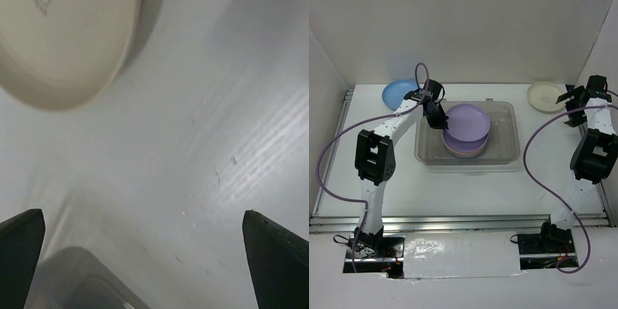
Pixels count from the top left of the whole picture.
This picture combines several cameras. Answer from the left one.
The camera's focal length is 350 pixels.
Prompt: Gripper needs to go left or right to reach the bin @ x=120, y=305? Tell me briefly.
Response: Left, that's it.

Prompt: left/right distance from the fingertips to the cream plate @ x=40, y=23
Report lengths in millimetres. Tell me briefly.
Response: It comes to 89 millimetres left.

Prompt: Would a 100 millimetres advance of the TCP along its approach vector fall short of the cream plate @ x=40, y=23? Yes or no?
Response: Yes

